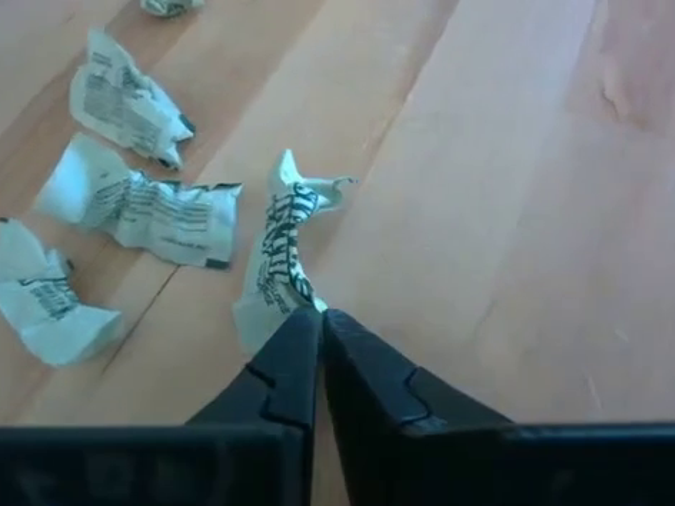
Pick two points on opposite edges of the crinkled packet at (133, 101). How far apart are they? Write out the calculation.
Actual size ≈ 2.3 cm
Edges: (113, 140), (147, 77)
Size in pixels = √((147 − 113)² + (140 − 77)²) = 72 px
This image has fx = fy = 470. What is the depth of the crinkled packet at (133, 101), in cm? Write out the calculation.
Depth = focal length × actual size / size in pixels = 470 × 2.3 / 72 = 15.0 cm
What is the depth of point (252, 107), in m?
0.150
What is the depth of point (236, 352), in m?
0.110
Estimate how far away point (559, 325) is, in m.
0.105
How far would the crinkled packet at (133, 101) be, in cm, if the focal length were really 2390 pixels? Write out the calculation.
Depth = focal length × actual size / size in pixels = 2390 × 2.3 / 72 = 76.3 cm
